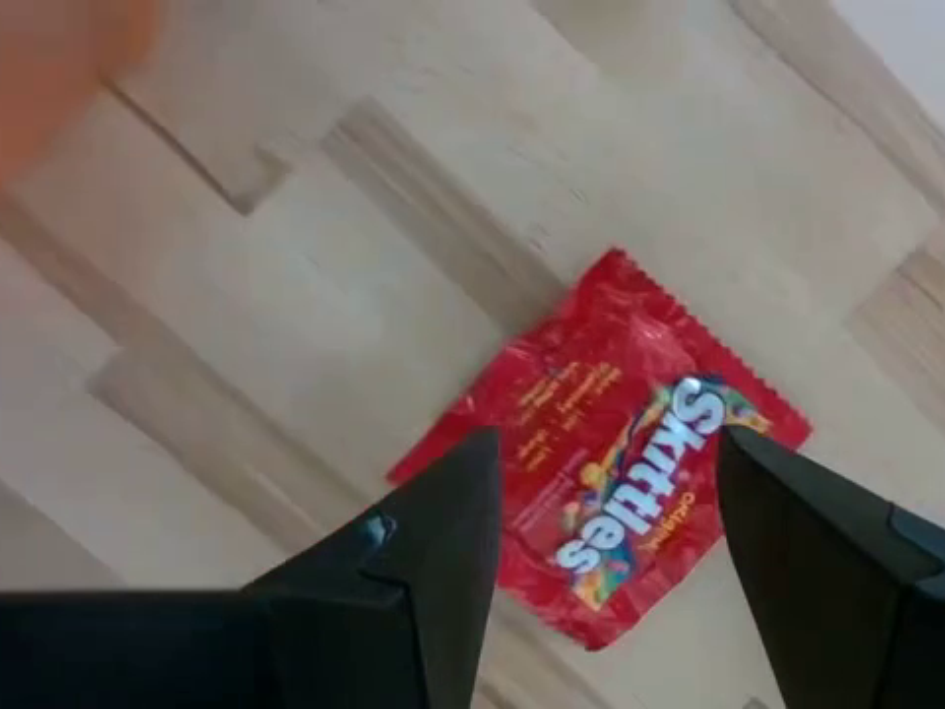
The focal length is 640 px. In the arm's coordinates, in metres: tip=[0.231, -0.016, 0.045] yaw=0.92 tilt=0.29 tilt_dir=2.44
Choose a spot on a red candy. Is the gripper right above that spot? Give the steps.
Red candy: at (611, 392)
Spot straight below the gripper: (607, 412)
Error right in the image ≈ 0.001 m
Error up in the image ≈ 0.004 m
Image right, in the arm's axes = (cos(yaw), sin(yaw)) = (cos(0.92), sin(0.92)) = (0.606, 0.796)
Image up, in the arm's axes = (-sin(yaw), cos(yaw)) = (-0.796, 0.606)
Move = error right × image right + error up × image up = 0.001 × (0.606, 0.796) + 0.004 × (-0.796, 0.606) = (-0.003, 0.003) m
New position = tip + move = (0.231, -0.016) + (-0.003, 0.003) = (0.228, -0.013) m
Distance to move = √((-0.003)² + 0.003²) = 0.004 m
Lined up (within 0.02 m)? 0.004 < 0.02, so yes
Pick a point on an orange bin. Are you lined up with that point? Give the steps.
Orange bin: at (32, 52)
Spot straight below the gripper: (607, 412)
Error right in the image ≈ -0.138 m
Error up in the image ≈ 0.086 m
Image right, in the arm's axes = (cos(yaw), sin(yaw)) = (cos(0.92), sin(0.92)) = (0.606, 0.796)
Image up, in the arm's axes = (-sin(yaw), cos(yaw)) = (-0.796, 0.606)
Move = error right × image right + error up × image up = -0.138 × (0.606, 0.796) + 0.086 × (-0.796, 0.606) = (-0.152, -0.058) m
New position = tip + move = (0.231, -0.016) + (-0.152, -0.058) = (0.079, -0.074) m
Distance to move = √((-0.152)² + (-0.058)²) = 0.163 m
Lined up (within 0.02 m)? 0.163 ≥ 0.02, so no
